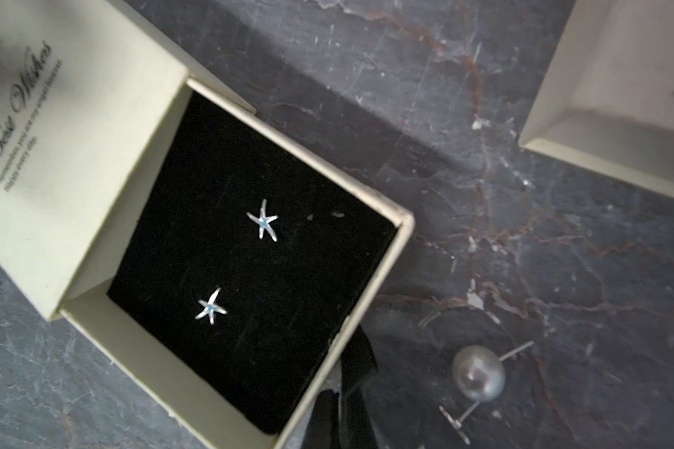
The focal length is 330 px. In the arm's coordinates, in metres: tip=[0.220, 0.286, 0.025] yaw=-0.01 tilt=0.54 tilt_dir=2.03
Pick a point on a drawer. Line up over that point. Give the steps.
Drawer: pixel (156, 366)
Going straight down, the gripper lands at: (349, 392)
Gap right in the image ≈ -0.063 m
Gap up in the image ≈ 0.006 m
Image right, in the arm's axes = (cos(yaw), sin(yaw)) = (cos(-0.01), sin(-0.01)) = (1.000, -0.010)
Image up, in the arm's axes = (-sin(yaw), cos(yaw)) = (0.010, 1.000)
Move = gap right · image right + gap up · image up = -0.063 · (1.000, -0.010) + 0.006 · (0.010, 1.000) = (-0.063, 0.007) m
New position = tip + move = (0.220, 0.286) + (-0.063, 0.007) = (0.157, 0.293) m
Length of the move = √((-0.063)² + 0.007²) = 0.063 m
Already lined up (within 0.02 m)? 0.063 ≥ 0.02, so no
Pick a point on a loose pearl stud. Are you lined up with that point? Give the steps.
Loose pearl stud: pixel (478, 376)
Going straight down, the gripper lands at: (349, 392)
Gap right in the image ≈ 0.039 m
Gap up in the image ≈ 0.013 m
Image right, in the arm's axes = (cos(yaw), sin(yaw)) = (cos(-0.01), sin(-0.01)) = (1.000, -0.010)
Image up, in the arm's axes = (-sin(yaw), cos(yaw)) = (0.010, 1.000)
Move = gap right · image right + gap up · image up = 0.039 · (1.000, -0.010) + 0.013 · (0.010, 1.000) = (0.039, 0.013) m
New position = tip + move = (0.220, 0.286) + (0.039, 0.013) = (0.259, 0.299) m
Length of the move = √(0.039² + 0.013²) = 0.041 m
Lined up (within 0.02 m)? 0.041 ≥ 0.02, so no
